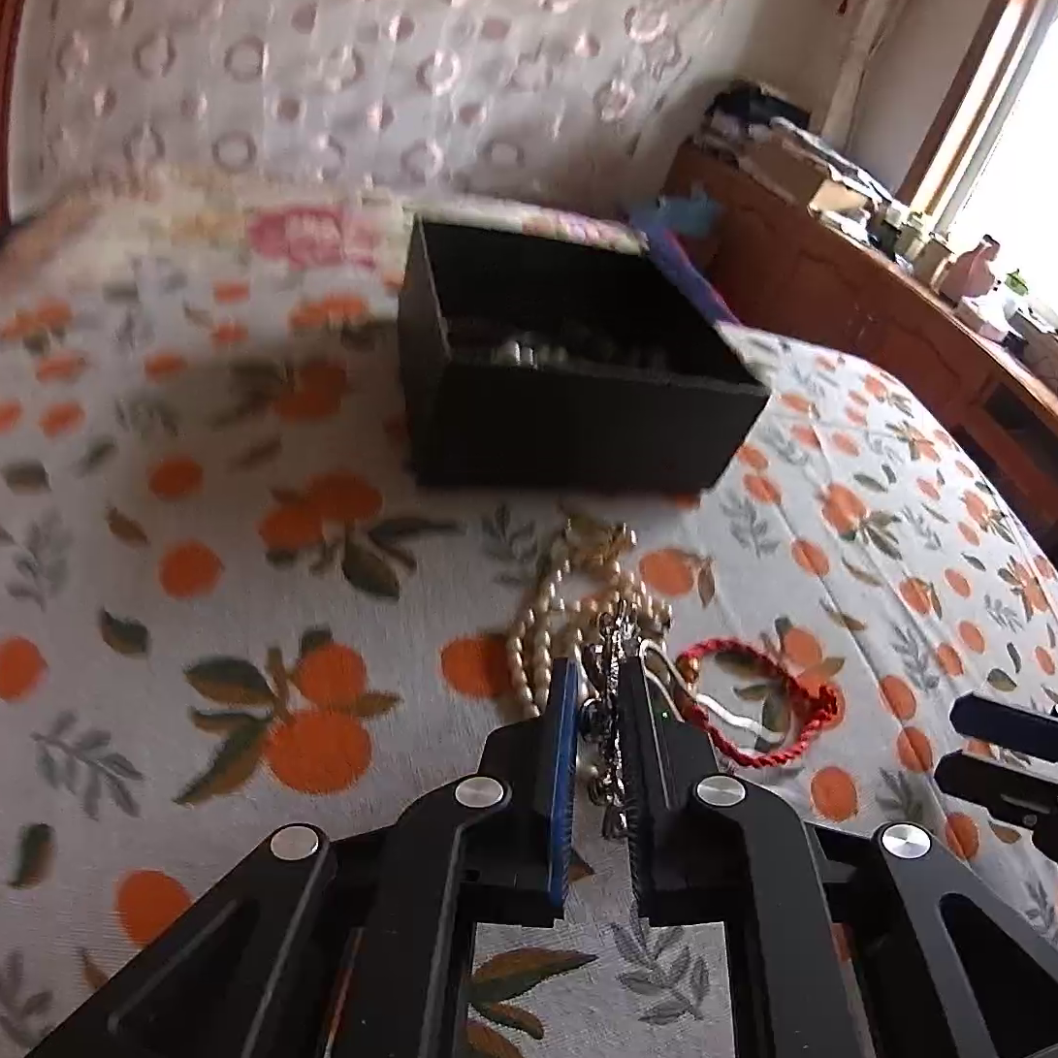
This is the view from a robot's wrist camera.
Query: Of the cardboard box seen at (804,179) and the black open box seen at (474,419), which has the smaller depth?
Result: black open box
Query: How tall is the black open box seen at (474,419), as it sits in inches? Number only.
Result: 2.2
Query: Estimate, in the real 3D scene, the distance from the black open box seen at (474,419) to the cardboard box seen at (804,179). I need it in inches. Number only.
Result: 71.4
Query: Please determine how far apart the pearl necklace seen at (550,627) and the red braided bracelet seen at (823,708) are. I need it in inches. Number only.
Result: 4.0
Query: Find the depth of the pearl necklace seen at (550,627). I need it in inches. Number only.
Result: 7.1
